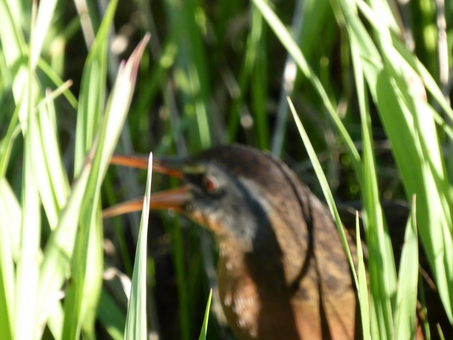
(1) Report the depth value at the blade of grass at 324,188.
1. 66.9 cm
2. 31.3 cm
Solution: 2. 31.3 cm
